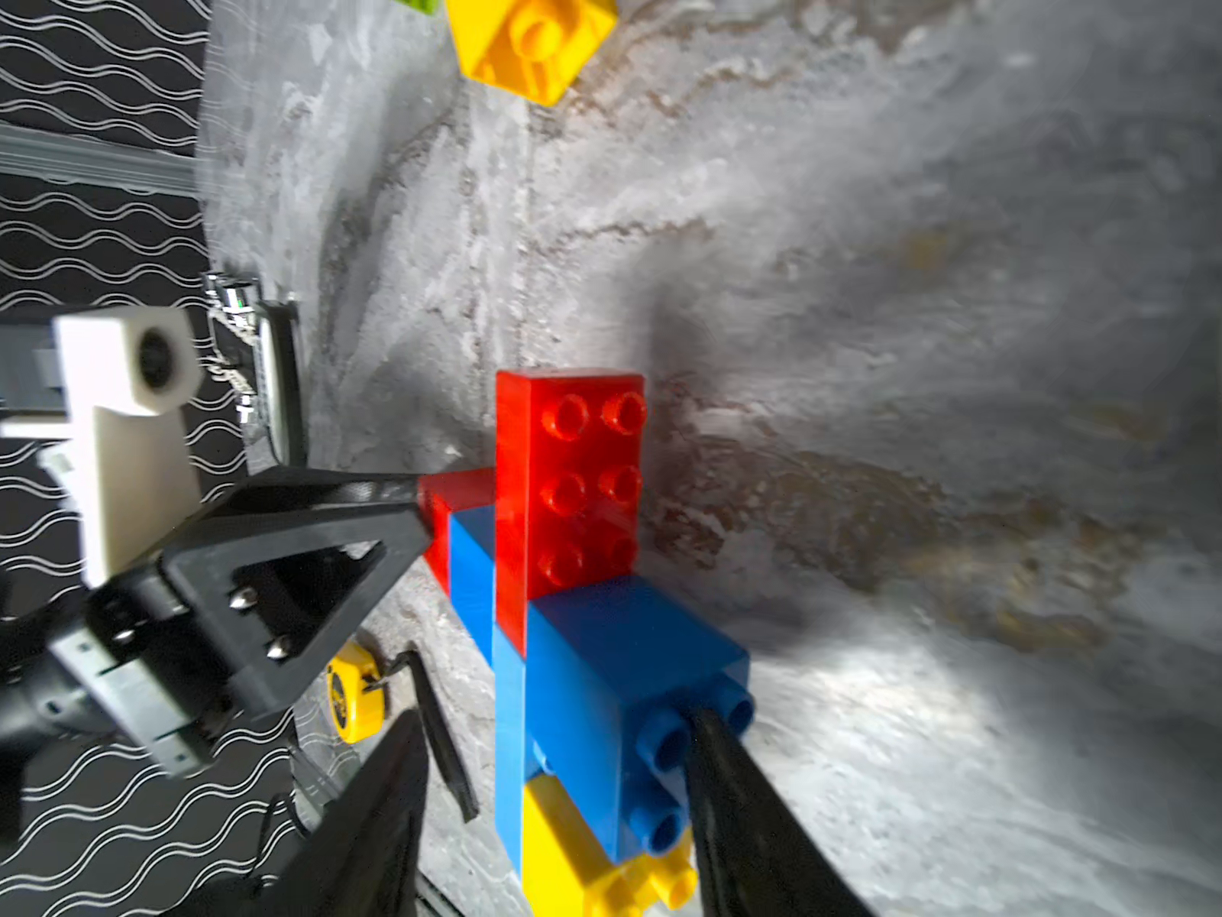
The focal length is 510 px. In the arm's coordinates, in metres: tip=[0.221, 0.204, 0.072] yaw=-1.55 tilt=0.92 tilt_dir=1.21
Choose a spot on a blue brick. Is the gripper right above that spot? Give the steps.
Blue brick: pixel (608, 659)
Going straight down, the gripper lands at: (589, 725)
Offset right in the picture ~ 0.000 m
Offset up in the picture ~ 0.011 m
Picture right, in the arm's axes = (cos(yaw), sin(yaw)) = (cos(-1.55), sin(-1.55)) = (0.021, -1.000)
Picture up, in the arm's axes = (-sin(yaw), cos(yaw)) = (1.000, 0.021)
Move = offset right * picture right + offset up * picture up = 0.000 * (0.021, -1.000) + 0.011 * (1.000, 0.021) = (0.011, 0.000) m
New position = tip + move = (0.221, 0.204) + (0.011, 0.000) = (0.232, 0.204) m
Distance to move = sqrt(0.011**2 + 0.000**2) = 0.011 m
Lined up (within 0.02 m)? 0.011 < 0.02, so yes
